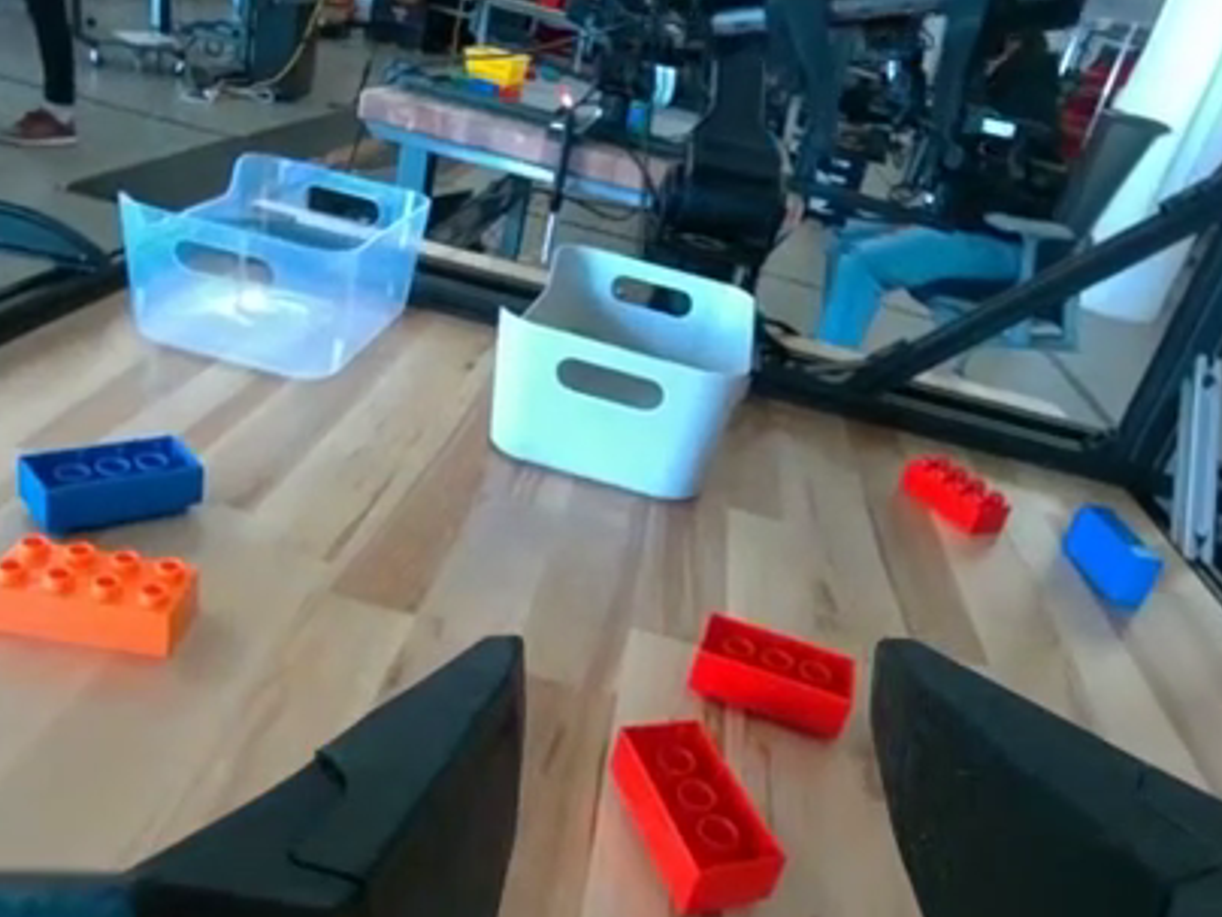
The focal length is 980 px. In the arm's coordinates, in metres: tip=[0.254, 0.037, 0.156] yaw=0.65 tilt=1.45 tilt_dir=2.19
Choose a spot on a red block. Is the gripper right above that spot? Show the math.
Red block: at (697, 812)
Going straight down, the gripper lands: below the picture
Gap right in the picture ≈ 0.045 m
Gap up in the picture ≈ 0.147 m
Picture right, in the arm's axes = (cos(yaw), sin(yaw)) = (cos(0.65), sin(0.65)) = (0.796, 0.605)
Picture up, in the arm's axes = (-sin(yaw), cos(yaw)) = (-0.605, 0.796)
Move = gap right × picture right + gap up × picture up = 0.045 × (0.796, 0.605) + 0.147 × (-0.605, 0.796) = (-0.053, 0.144) m
New position = tip + move = (0.254, 0.037) + (-0.053, 0.144) = (0.201, 0.181) m
Length of the move = √((-0.053)² + 0.144²) = 0.153 m
Lined up (within 0.02 m)? 0.153 ≥ 0.02, so no
